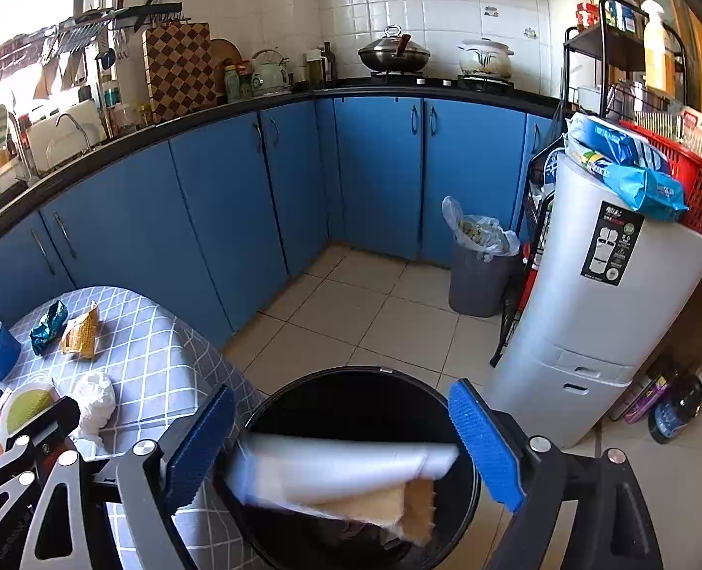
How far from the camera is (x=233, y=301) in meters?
0.998

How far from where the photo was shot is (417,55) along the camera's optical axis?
101.3 cm

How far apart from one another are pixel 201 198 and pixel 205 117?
0.241 metres

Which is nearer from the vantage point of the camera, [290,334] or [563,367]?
[563,367]

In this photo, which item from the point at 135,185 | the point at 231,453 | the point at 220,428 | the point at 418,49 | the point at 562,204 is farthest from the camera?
the point at 418,49

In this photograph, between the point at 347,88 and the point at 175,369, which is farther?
the point at 347,88

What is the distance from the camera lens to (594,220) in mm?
340

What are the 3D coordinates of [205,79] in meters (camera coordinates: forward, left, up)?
(0.954, 0.600, 0.881)

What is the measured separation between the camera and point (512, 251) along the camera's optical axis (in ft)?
3.031

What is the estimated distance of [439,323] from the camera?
1.100 meters

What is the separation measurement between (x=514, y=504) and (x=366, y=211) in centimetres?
134.0

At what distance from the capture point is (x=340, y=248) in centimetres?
153.0

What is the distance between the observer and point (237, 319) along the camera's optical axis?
3.413 feet

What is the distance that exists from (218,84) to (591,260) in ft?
4.940

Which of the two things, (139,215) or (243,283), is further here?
(243,283)

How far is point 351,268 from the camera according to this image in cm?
139.8

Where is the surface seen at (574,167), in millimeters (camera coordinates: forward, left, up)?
(374, -370, 201)

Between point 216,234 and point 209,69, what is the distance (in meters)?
0.795

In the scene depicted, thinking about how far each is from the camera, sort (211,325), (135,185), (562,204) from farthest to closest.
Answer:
(211,325)
(135,185)
(562,204)

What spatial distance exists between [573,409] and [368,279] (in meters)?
0.963

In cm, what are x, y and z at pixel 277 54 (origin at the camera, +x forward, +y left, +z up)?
(113.5, 34.5, 113.6)

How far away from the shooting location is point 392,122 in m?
1.039

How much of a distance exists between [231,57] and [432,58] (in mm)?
1012
